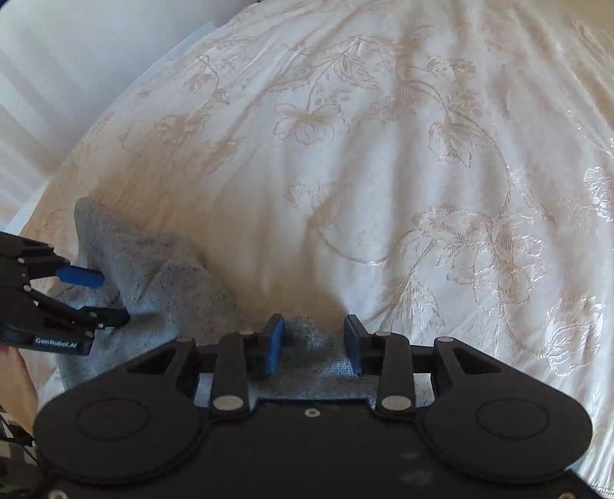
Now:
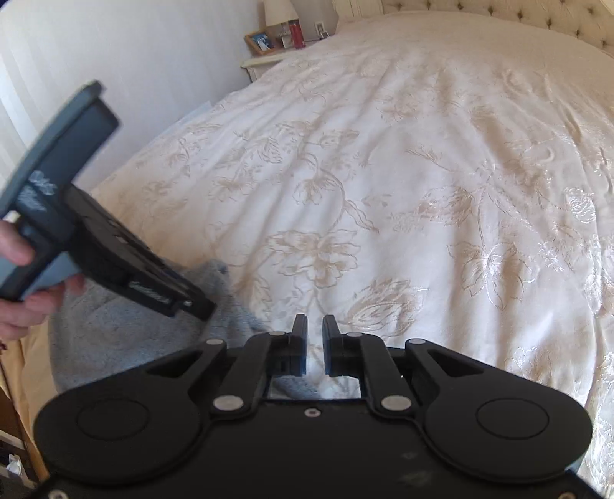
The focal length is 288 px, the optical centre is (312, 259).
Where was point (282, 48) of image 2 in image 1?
out of view
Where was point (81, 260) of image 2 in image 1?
moved
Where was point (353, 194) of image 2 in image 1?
[511, 158]
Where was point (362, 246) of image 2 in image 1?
[543, 242]
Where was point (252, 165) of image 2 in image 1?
[332, 89]
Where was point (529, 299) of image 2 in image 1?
out of view
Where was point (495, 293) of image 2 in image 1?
out of view
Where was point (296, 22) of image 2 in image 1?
out of view
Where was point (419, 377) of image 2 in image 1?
on the gripper
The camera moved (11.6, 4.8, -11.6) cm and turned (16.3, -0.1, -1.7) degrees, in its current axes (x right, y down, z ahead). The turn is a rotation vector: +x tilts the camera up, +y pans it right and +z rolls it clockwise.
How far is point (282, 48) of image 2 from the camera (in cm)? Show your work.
In image 1: out of view, so can't triangulate
Depth ≈ 127.3 cm
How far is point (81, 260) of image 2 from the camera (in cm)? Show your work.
In image 1: it moved, so can't triangulate
Depth ≈ 12.0 cm
